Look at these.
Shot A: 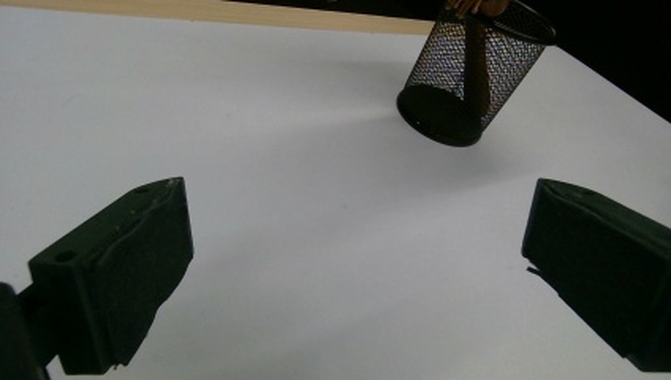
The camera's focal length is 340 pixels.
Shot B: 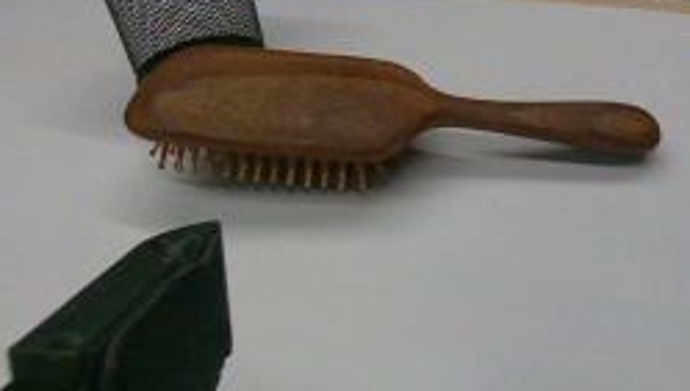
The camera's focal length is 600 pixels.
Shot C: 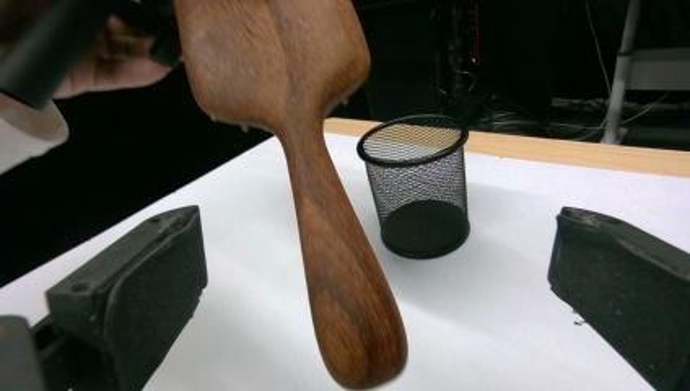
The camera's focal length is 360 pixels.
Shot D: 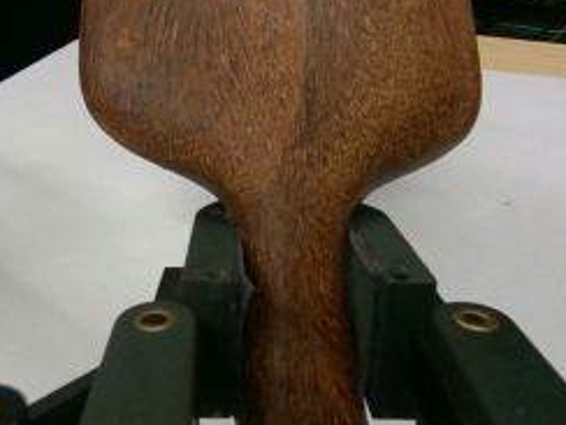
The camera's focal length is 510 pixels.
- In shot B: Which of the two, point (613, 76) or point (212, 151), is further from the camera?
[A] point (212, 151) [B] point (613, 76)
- [B]
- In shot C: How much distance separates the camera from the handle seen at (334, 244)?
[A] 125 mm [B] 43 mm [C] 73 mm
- [A]
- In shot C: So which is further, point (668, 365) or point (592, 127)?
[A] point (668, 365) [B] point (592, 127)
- [B]
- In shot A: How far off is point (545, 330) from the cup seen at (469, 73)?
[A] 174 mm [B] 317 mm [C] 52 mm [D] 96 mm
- [A]
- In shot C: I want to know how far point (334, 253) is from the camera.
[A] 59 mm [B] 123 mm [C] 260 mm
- [B]
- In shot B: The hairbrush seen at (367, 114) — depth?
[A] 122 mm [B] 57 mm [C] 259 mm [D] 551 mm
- [C]
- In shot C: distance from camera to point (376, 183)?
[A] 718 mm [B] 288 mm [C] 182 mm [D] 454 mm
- [B]
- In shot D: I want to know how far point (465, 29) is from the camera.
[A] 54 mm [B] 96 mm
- [B]
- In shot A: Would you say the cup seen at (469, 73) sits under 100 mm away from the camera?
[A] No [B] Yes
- [A]
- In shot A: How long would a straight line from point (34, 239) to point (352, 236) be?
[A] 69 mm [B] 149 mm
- [B]
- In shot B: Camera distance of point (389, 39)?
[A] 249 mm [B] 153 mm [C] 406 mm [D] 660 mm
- [C]
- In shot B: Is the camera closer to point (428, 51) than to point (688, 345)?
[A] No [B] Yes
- [A]
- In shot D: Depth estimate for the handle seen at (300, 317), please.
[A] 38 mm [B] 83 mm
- [B]
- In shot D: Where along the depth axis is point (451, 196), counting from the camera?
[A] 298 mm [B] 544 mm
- [A]
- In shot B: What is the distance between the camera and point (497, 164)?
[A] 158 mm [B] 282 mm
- [B]
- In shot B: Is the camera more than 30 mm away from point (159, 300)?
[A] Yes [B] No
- [A]
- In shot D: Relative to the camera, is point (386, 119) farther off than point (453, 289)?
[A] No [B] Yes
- [A]
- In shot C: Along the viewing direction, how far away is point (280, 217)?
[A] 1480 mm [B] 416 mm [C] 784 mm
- [B]
